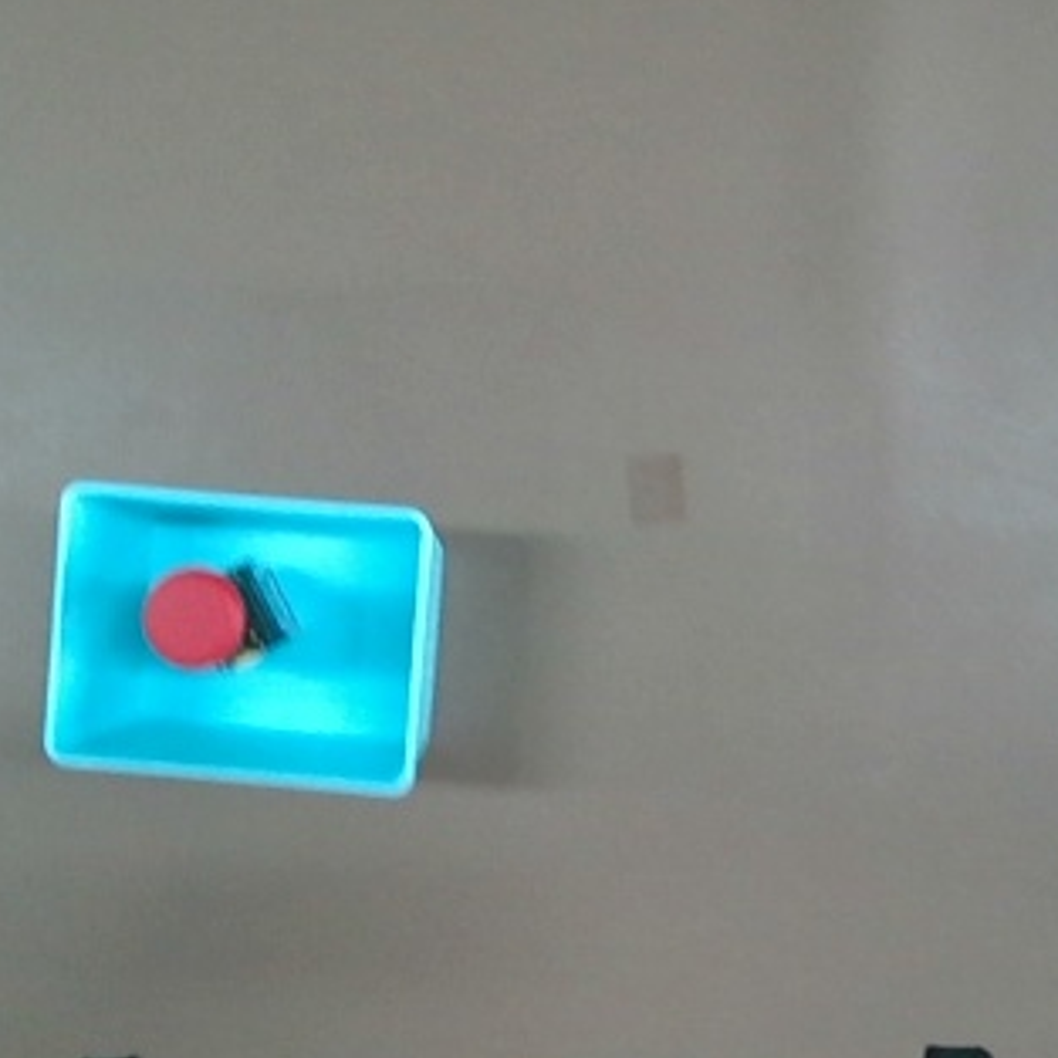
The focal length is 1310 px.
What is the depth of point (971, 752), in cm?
56.7
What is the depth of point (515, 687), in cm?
57.2
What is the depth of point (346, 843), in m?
0.574
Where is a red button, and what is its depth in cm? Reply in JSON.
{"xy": [197, 610], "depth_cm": 49.2}
